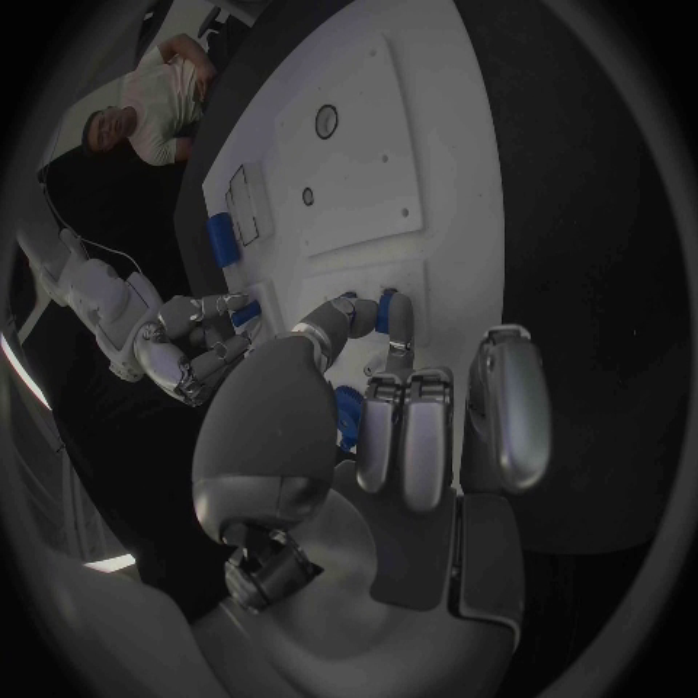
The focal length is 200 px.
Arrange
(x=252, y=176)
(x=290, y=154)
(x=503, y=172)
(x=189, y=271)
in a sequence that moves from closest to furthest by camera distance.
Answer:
(x=503, y=172) → (x=290, y=154) → (x=252, y=176) → (x=189, y=271)

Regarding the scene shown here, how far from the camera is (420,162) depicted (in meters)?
0.10

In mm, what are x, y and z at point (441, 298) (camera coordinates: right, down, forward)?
(60, -28, 125)

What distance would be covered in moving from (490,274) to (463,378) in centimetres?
6.6

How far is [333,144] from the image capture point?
109 mm

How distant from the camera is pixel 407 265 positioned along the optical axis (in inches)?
4.75

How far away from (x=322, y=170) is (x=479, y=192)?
0.11 meters

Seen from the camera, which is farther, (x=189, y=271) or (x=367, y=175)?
(x=189, y=271)

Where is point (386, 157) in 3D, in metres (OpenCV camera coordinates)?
(0.020, -0.094, 0.098)

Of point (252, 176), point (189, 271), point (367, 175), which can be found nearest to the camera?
point (367, 175)

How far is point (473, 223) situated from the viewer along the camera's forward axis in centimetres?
9.4

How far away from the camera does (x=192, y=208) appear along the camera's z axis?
30.5 centimetres

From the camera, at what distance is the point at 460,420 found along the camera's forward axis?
152 mm

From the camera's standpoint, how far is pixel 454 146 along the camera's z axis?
8.0 centimetres

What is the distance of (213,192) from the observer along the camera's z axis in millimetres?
225

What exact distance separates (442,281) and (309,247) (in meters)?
0.11

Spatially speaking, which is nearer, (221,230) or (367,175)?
(367,175)

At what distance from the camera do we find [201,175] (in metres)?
0.24

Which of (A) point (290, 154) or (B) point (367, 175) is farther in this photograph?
(A) point (290, 154)

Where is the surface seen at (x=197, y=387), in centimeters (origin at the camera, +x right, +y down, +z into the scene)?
(-16.6, 3.2, 17.2)

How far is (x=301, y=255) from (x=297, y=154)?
0.242 feet

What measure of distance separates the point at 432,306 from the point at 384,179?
74 mm

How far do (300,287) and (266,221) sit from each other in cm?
6.6
